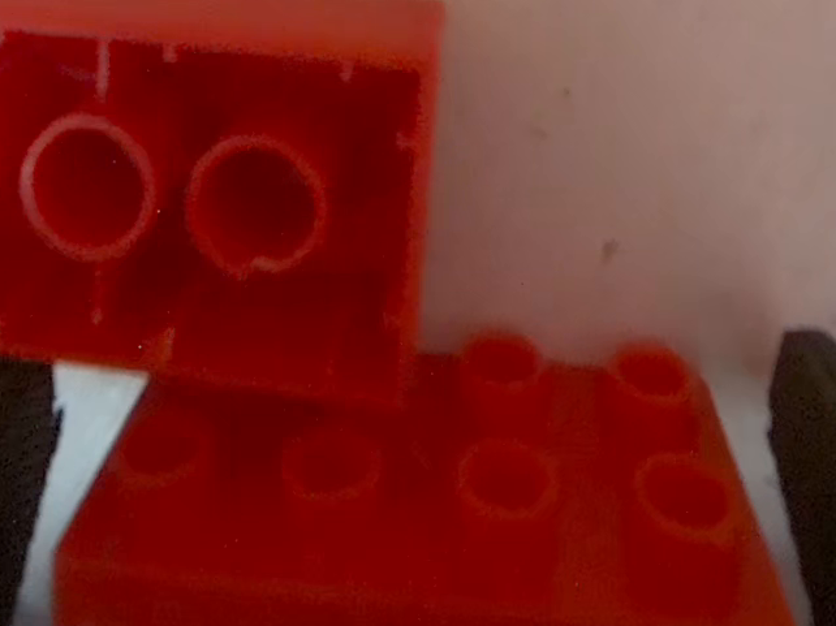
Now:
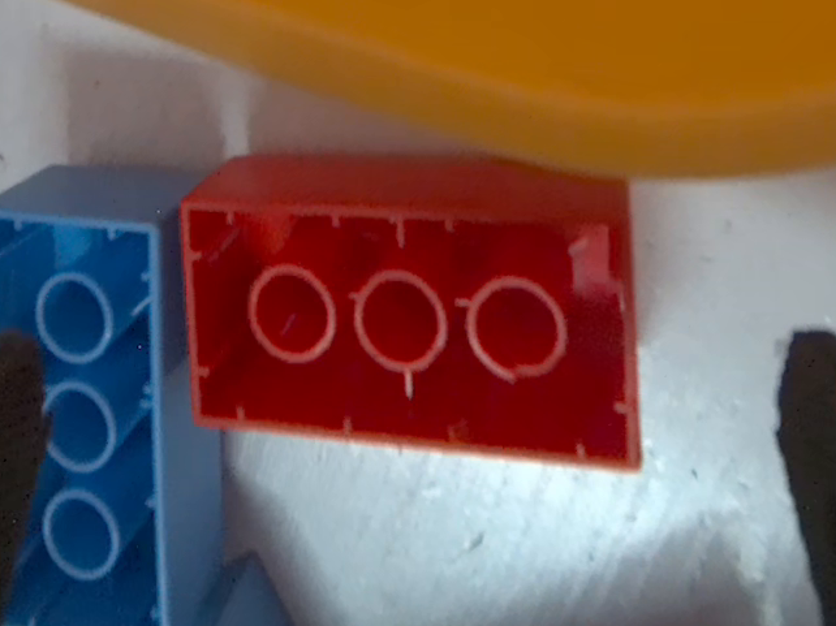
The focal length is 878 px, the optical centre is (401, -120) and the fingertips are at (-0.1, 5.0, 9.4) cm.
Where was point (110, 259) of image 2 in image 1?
out of view
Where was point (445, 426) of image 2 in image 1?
[140, 339]
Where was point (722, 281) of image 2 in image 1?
[551, 163]
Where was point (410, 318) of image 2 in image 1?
[103, 185]
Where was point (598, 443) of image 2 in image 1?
[355, 368]
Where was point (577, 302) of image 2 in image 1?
[347, 174]
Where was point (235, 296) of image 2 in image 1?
out of view
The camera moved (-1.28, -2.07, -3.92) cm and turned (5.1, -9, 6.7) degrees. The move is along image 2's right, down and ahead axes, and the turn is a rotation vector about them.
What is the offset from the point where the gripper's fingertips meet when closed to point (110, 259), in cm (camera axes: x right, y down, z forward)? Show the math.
Match in image 1: out of view, so can't triangulate
Depth ≈ 13.9 cm
Right of the camera ≈ -4.6 cm
Down from the camera ≈ 5.6 cm
From the fingertips = (right, down, depth) − fingertips = (-4.6, 5.6, 13.9) − (-0.1, 5.0, 9.4) = (-4.5, 0.6, 4.5) cm
Between the fingers? no
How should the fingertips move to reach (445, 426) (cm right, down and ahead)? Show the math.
Match in image 1: (140, 339)
Lens distortion: small
Corrected for the turn = (140, 339) rotated by (-5.1, 9, -6.7) degrees = (335, 448)
Shift in x = 335 − 445 = -110 px
Pixels from centre = 335 − 401 = -66 px
Depth = (focal length × move right − pixels from centre × move ahead) / shift = (878 × (-1.28) − (-66) × (-3.92)) / (-110) = (-1123.84 − 258.72) / (-110) = -1382.56 / (-110) = 12.6 cm
Right of the camera ≈ 0.6 cm
Down from the camera ≈ 7.4 cm
From the fingertips = (right, down, depth) − fingertips = (0.6, 7.4, 12.6) − (-0.1, 5.0, 9.4) = (0.7, 2.4, 3.2) cm
Between the fingers? no
